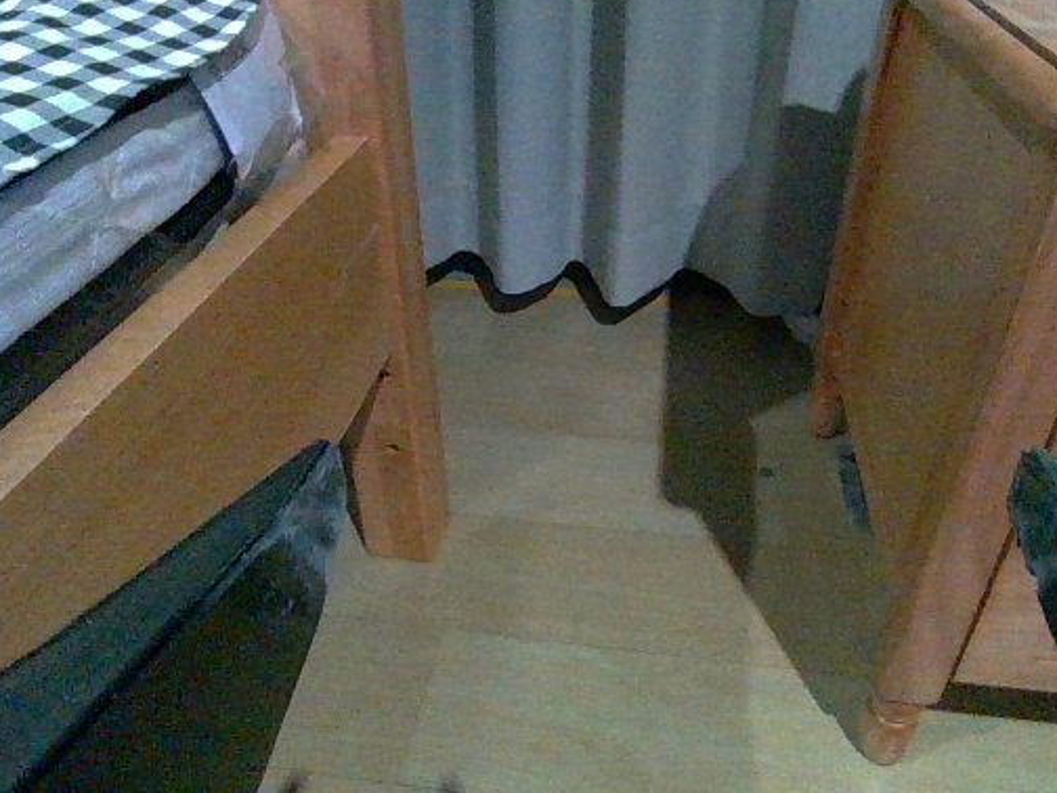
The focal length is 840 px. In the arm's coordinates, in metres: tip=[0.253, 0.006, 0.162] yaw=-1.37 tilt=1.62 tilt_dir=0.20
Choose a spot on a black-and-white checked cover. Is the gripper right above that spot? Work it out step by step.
Black-and-white checked cover: at (55, 61)
Spot straight below the gripper: below the image
Offset right in the image: about -0.229 m
Offset up in the image: about 0.263 m
Image right, in the arm's axes = (cos(yaw), sin(yaw)) = (cos(-1.37), sin(-1.37)) = (0.199, -0.980)
Image up, in the arm's axes = (-sin(yaw), cos(yaw)) = (0.980, 0.199)
Move = offset right * image right + offset up * image up = -0.229 * (0.199, -0.980) + 0.263 * (0.980, 0.199) = (0.212, 0.277) m
Goal = tip + move = (0.253, 0.006) + (0.212, 0.277) = (0.465, 0.283) m
Distance to move = sqrt(0.212^2 + 0.277^2) = 0.349 m
Lined up (within 0.02 m)? 0.349 >= 0.02, so no
